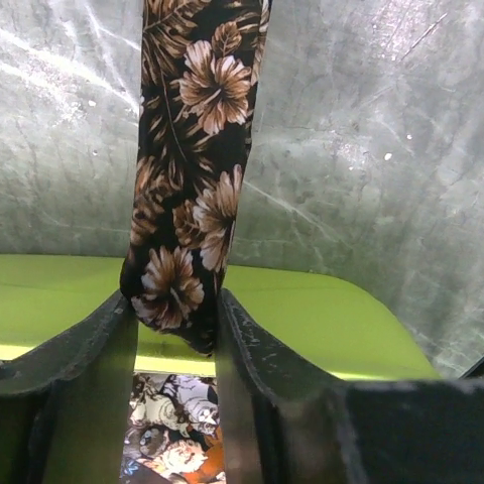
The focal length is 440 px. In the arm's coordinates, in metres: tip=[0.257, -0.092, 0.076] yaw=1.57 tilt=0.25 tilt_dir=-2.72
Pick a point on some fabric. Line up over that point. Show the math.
Fabric: at (203, 34)
Going straight down, the gripper lands at: (176, 295)
Gap right in the picture ≈ 0.006 m
Gap up in the picture ≈ 0.080 m
Picture right, in the arm's axes = (cos(yaw), sin(yaw)) = (cos(1.57), sin(1.57)) = (0.001, 1.000)
Picture up, in the arm's axes = (-sin(yaw), cos(yaw)) = (-1.000, 0.001)
Move = gap right × picture right + gap up × picture up = 0.006 × (0.001, 1.000) + 0.080 × (-1.000, 0.001) = (-0.080, 0.006) m
Target = tip + move = (0.257, -0.092) + (-0.080, 0.006) = (0.177, -0.086) m
Length of the move = √((-0.080)² + 0.006²) = 0.080 m
Lined up to begin with (within 0.02 m)? 0.080 ≥ 0.02, so no
